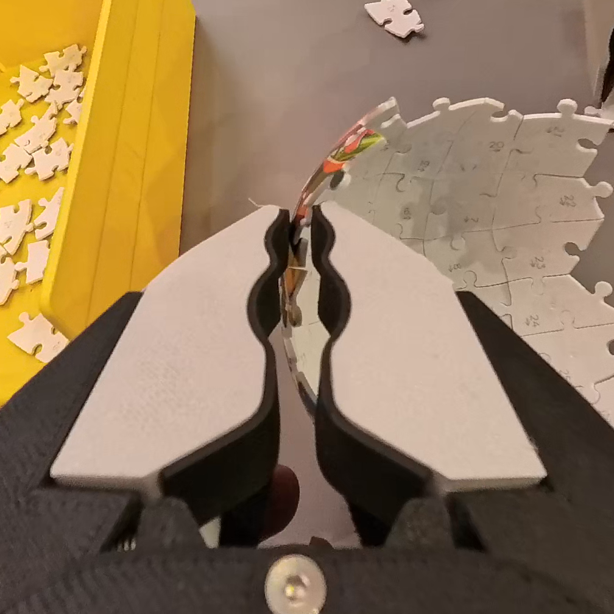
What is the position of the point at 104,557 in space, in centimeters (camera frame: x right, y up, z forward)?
(-2.1, -2.6, 5.5)

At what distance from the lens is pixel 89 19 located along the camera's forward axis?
1.094 ft

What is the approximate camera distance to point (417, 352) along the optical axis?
0.083 metres

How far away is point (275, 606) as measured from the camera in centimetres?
5.3

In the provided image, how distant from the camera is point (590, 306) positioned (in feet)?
0.613

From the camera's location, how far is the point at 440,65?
0.264 m

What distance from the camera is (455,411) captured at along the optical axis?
0.074 m

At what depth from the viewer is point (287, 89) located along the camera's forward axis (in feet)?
0.941

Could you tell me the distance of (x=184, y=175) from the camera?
285mm

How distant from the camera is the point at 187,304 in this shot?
91 mm
